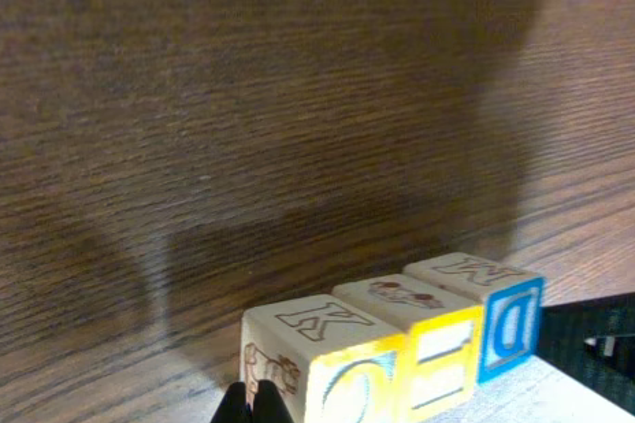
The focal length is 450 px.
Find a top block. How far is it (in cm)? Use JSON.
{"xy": [502, 286], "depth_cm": 12.8}
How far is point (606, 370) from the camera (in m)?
0.139
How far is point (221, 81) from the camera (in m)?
0.103
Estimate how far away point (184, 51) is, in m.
0.097
